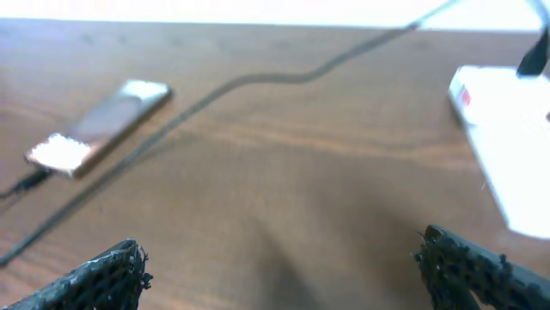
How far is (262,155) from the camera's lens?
285mm

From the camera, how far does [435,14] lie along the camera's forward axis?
471 millimetres

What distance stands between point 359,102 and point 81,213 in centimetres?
31.4

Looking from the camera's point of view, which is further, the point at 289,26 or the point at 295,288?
the point at 289,26

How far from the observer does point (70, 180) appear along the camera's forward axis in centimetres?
27.3

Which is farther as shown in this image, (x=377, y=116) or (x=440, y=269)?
(x=377, y=116)

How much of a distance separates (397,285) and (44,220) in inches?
11.45

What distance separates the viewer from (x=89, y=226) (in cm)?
23.4

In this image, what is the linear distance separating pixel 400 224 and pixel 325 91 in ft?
0.651

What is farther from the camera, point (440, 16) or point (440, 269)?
point (440, 16)

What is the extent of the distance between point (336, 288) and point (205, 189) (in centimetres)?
13.8

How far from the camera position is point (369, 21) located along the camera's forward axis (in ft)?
1.642

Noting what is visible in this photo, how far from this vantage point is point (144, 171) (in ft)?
0.905

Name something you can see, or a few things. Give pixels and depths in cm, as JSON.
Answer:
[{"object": "phone", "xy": [99, 130], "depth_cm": 31.0}, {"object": "white elongated power strip", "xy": [503, 146], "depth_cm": 24.4}]

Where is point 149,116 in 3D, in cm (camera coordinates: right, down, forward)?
(-15.0, -4.5, 34.1)

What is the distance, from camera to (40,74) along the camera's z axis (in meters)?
0.438

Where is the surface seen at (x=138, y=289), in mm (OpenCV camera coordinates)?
(-45, 45, 92)

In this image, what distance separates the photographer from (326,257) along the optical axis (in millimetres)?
206
